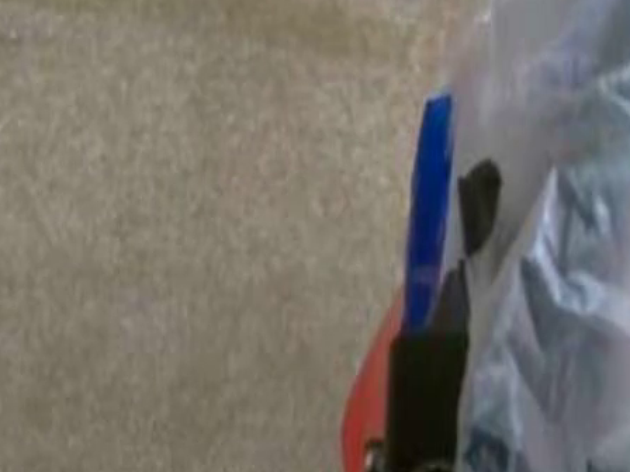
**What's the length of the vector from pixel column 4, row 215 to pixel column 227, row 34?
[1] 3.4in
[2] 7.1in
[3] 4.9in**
[2] 7.1in

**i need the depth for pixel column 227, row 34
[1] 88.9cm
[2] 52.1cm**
[2] 52.1cm

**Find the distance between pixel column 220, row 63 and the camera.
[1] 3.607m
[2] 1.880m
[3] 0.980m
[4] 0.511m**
[4] 0.511m

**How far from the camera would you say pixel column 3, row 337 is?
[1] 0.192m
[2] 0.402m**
[2] 0.402m

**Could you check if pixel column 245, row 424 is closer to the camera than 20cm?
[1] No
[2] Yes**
[1] No

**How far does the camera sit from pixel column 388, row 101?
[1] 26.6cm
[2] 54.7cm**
[2] 54.7cm

